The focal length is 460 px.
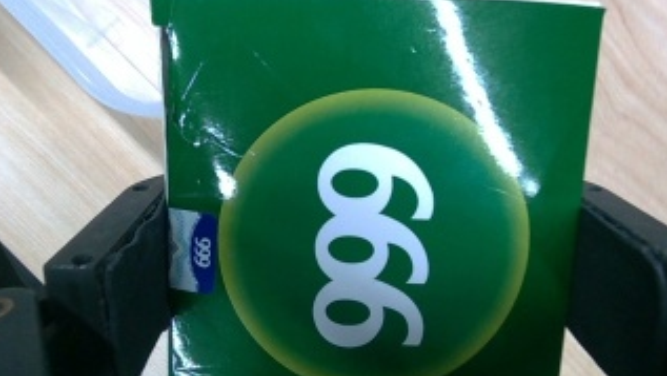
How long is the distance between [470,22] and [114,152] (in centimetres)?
24.1

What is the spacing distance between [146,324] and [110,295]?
0.045ft

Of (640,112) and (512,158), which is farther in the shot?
(640,112)

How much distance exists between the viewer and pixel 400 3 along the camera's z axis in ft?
0.240

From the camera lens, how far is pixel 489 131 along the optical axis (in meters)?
0.078

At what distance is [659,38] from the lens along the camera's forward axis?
27.5 cm

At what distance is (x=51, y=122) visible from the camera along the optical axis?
26.0 centimetres

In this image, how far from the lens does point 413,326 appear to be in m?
0.084

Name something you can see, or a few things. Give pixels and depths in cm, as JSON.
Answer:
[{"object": "green carton", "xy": [379, 232], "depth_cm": 8.1}]

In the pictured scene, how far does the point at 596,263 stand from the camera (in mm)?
79

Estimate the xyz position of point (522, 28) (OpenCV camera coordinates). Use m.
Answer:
(0.031, -0.026, 0.074)

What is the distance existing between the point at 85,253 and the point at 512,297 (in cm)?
7.2

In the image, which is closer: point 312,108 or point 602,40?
point 312,108

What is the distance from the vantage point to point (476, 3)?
73mm

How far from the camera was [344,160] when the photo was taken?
0.079m

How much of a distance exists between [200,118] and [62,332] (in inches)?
1.53

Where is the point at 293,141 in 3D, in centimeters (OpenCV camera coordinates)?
(-0.7, -0.8, 7.8)
